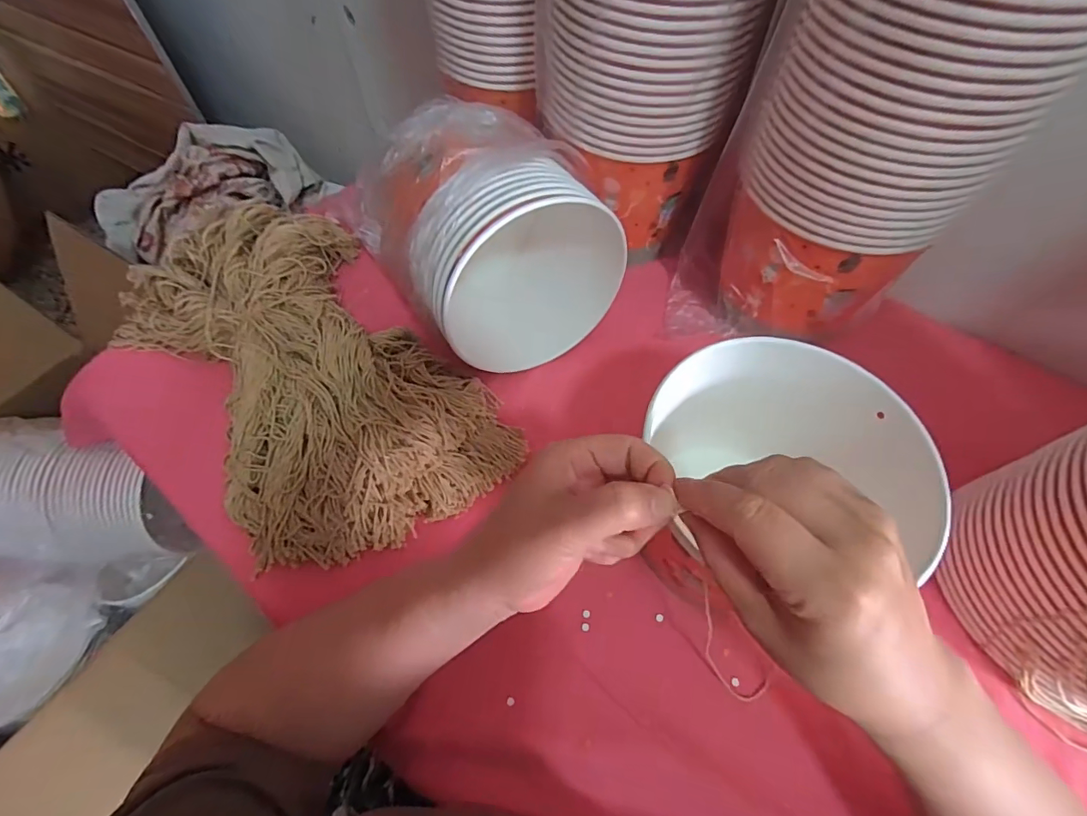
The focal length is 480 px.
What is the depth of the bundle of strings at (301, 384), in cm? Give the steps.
Opposite edges: (198, 222), (409, 537)
Real size ≈ 32.7 cm
Size in pixels = √((409 - 198)² + (537 - 222)²) = 379 px
Distance from the camera = focal length · real size / size in pixels = 480 · 32.7 / 379 = 41.4 cm
